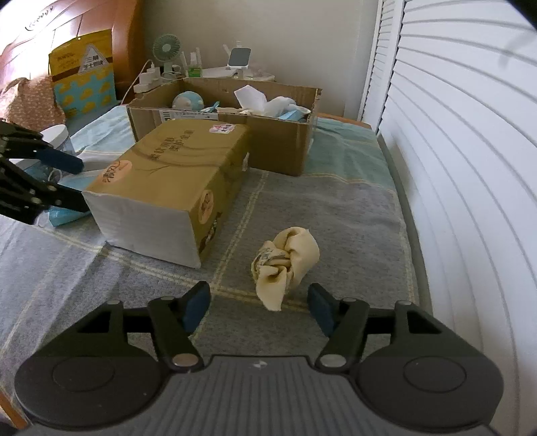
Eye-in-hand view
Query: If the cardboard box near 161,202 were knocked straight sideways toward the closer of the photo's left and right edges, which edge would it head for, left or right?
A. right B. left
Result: B
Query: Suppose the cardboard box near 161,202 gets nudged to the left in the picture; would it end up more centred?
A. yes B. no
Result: B
